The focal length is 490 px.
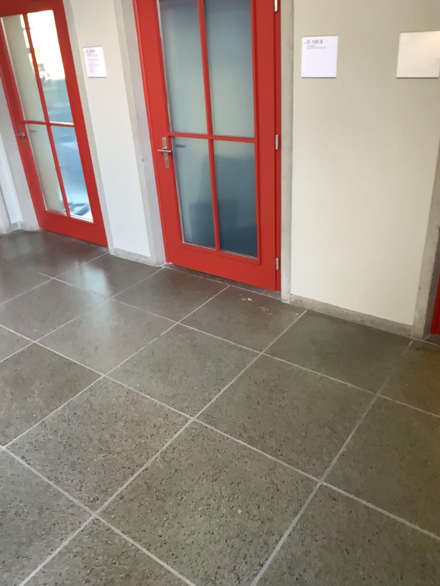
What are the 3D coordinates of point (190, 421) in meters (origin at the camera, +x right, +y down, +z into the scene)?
(-0.16, 0.68, 2.55)

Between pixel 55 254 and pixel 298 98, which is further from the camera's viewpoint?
pixel 55 254

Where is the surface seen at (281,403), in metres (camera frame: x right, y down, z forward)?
(0.33, 0.60, 2.63)

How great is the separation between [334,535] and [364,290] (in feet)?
5.35

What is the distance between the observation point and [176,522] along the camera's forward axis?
204 centimetres

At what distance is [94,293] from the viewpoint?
3.87m

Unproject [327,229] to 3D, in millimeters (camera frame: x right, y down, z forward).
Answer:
(684, -400, 3133)

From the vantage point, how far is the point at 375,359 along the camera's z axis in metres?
2.91

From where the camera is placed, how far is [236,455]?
7.64 ft

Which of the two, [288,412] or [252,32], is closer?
[288,412]

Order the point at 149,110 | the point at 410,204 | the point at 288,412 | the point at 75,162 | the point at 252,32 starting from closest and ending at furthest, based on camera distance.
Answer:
the point at 288,412
the point at 410,204
the point at 252,32
the point at 149,110
the point at 75,162

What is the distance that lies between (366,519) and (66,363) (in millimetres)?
1940

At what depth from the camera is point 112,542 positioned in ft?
6.49

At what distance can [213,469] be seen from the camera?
2.27 m

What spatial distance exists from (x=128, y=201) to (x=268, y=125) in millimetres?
1506

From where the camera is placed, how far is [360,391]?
2664 millimetres

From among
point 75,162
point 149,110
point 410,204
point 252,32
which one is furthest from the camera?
point 75,162

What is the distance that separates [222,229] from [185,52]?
1756 mm

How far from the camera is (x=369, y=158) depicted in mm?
2777

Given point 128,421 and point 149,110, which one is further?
point 149,110

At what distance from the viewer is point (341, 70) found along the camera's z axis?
8.76 feet

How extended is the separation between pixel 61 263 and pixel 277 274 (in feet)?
6.68

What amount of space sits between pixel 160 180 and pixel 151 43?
97cm
